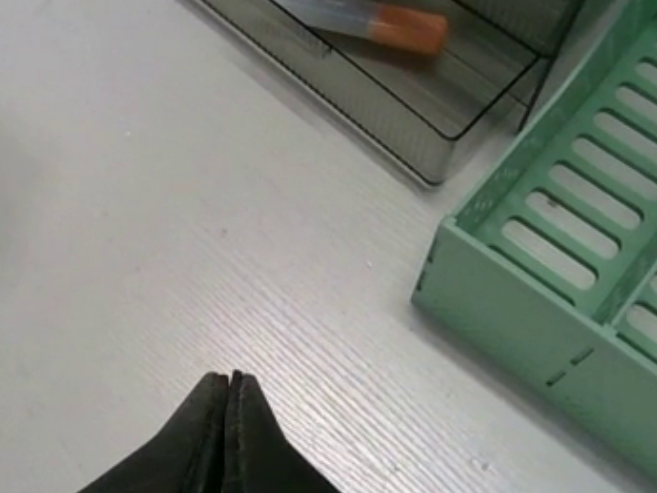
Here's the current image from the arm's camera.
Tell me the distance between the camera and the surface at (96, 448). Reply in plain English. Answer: About 0.369 m.
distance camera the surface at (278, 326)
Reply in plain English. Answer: 0.402 m from the camera.
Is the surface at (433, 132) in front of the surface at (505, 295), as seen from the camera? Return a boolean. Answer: False
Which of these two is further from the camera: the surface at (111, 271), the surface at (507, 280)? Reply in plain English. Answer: It's the surface at (111, 271).
